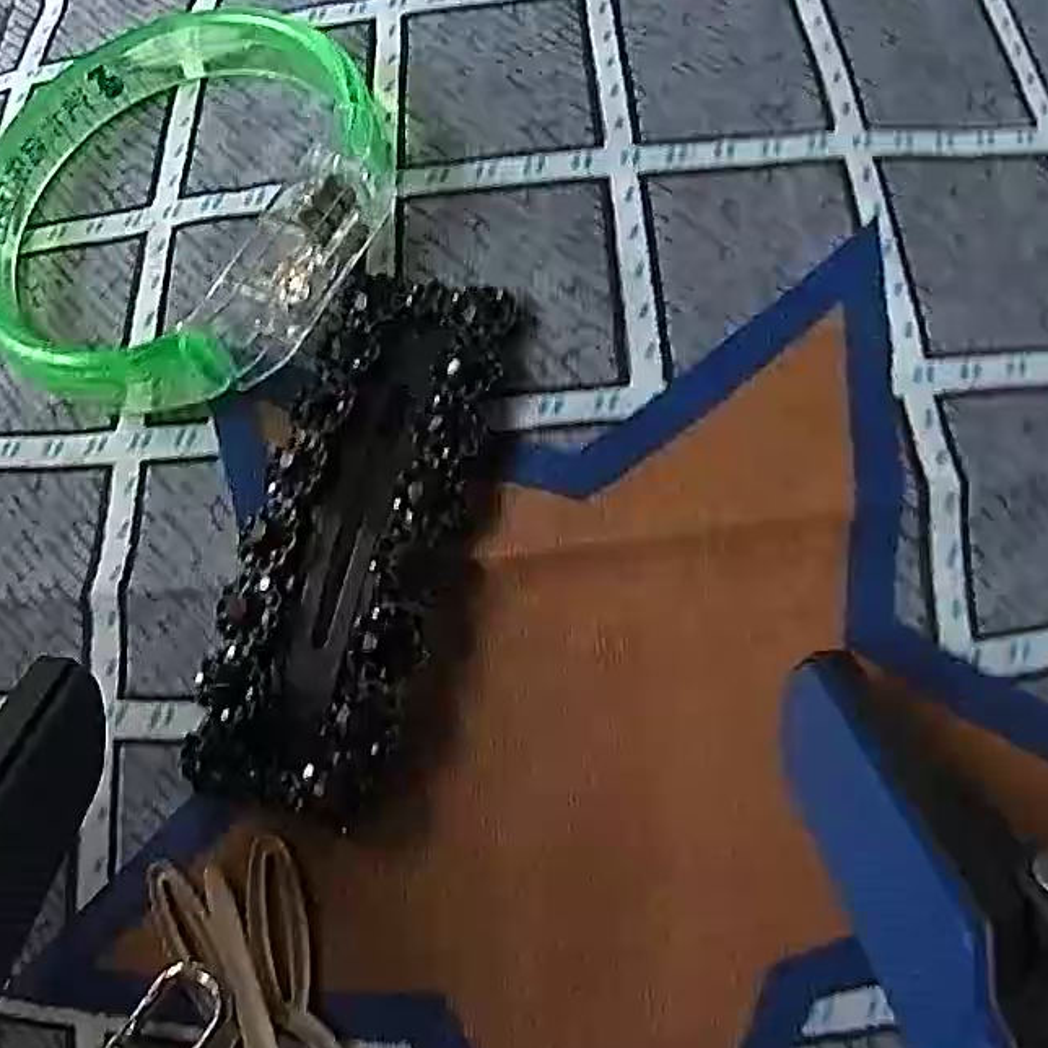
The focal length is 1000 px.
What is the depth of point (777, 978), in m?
0.104
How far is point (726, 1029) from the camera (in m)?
0.103
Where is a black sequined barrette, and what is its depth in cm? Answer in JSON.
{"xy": [368, 498], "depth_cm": 13.4}
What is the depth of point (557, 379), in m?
0.143
